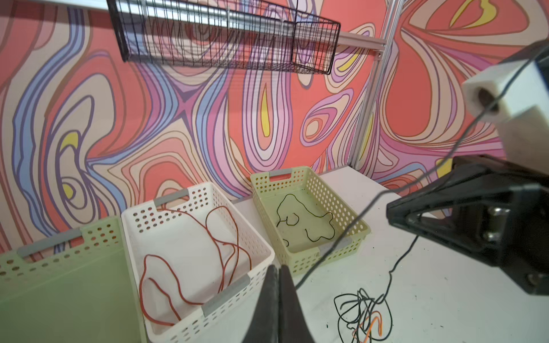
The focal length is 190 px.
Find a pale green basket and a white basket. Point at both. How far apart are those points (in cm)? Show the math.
Pale green basket: at (298, 181), depth ≈ 66.5 cm
White basket: at (164, 233), depth ≈ 47.8 cm
Offset in the image plane ≈ 37.2 cm
Depth offset = 66.5 − 47.8 = 18.7 cm
Straight-line distance = √(offset in the image plane² + depth offset²) = √(37.2² + 18.7²) = 41.6 cm
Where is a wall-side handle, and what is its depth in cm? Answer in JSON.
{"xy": [181, 193], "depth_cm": 50.1}
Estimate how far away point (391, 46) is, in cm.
68.6
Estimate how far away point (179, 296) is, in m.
0.363
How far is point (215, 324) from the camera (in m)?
0.334
